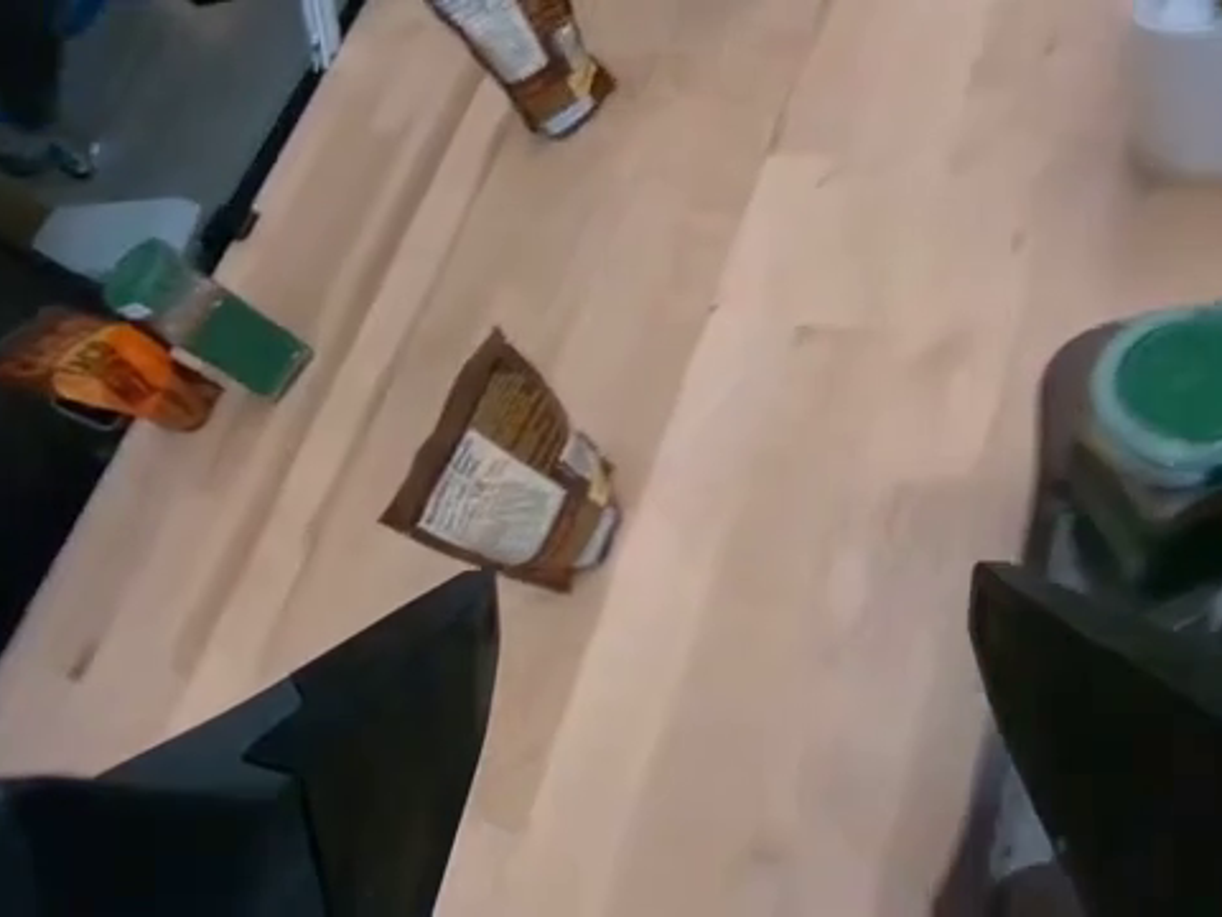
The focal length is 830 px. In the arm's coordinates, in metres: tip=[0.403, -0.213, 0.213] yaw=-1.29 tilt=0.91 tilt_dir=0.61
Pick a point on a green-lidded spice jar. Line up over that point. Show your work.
Green-lidded spice jar: pixel (1190, 449)
Spot straight below the gripper: (919, 788)
Gap right in the picture ≈ 0.083 m
Gap up in the picture ≈ 0.058 m
Picture right, in the arm's axes = (cos(yaw), sin(yaw)) = (cos(-1.29), sin(-1.29)) = (0.277, -0.961)
Picture up, in the arm's axes = (-sin(yaw), cos(yaw)) = (0.961, 0.277)
Move = gap right × picture right + gap up × picture up = 0.083 × (0.277, -0.961) + 0.058 × (0.961, 0.277) = (0.079, -0.064) m
Target = tip + move = (0.403, -0.213) + (0.079, -0.064) = (0.482, -0.277) m
Distance to move = √(0.079² + (-0.064)²) = 0.102 m
Lined up already (within 0.02 m)? 0.102 ≥ 0.02, so no
